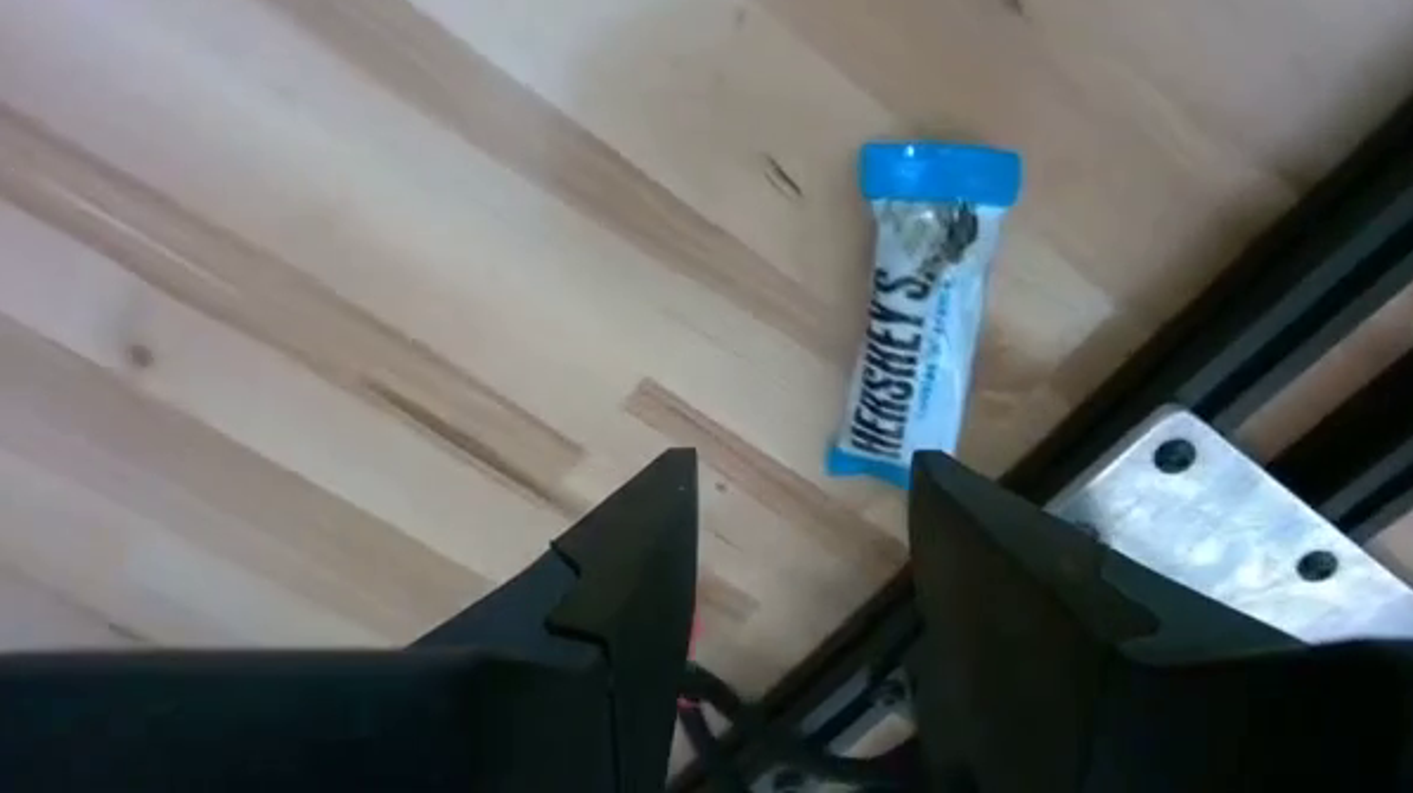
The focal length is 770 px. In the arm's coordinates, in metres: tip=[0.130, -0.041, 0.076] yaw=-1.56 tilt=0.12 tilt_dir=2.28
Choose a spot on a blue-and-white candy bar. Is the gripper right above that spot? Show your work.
Blue-and-white candy bar: pixel (919, 316)
Where the gripper would land: (826, 286)
Error right in the picture ≈ 0.021 m
Error up in the picture ≈ -0.001 m
Picture right, in the arm's axes = (cos(yaw), sin(yaw)) = (cos(-1.56), sin(-1.56)) = (0.011, -1.000)
Picture up, in the arm's axes = (-sin(yaw), cos(yaw)) = (1.000, 0.011)
Move = error right * picture right + error up * picture up = 0.021 * (0.011, -1.000) + (-0.001) * (1.000, 0.011) = (-0.001, -0.021) m
New position = tip + move = (0.130, -0.041) + (-0.001, -0.021) = (0.129, -0.062) m
Length of the move = sqrt((-0.001)^2 + (-0.021)^2) = 0.021 m
Lined up (within 0.02 m)? 0.021 >= 0.02, so no
